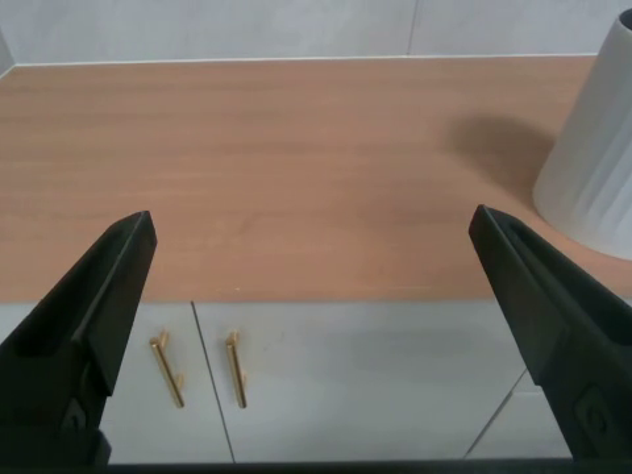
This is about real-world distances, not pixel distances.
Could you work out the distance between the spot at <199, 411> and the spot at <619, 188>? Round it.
54 cm.

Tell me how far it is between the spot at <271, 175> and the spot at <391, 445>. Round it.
48 cm.

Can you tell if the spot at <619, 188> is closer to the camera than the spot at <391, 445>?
Yep.

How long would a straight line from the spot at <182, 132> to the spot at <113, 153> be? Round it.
10 cm.

